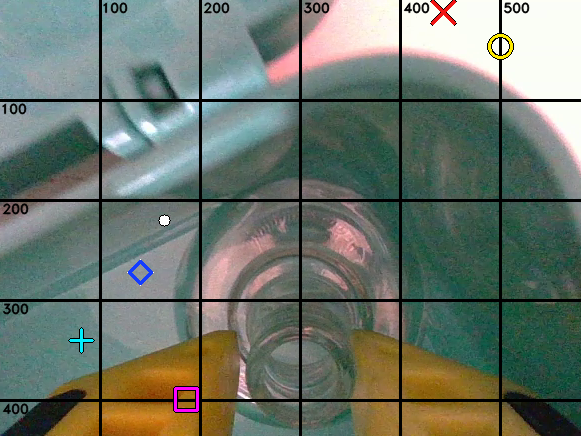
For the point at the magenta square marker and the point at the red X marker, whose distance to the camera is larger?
the point at the red X marker

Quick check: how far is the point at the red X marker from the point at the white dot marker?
0.148 m

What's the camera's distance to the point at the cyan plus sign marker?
0.176 m

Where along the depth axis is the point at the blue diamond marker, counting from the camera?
0.172 m

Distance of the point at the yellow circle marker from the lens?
0.162 m

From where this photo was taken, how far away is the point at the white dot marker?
0.170 m

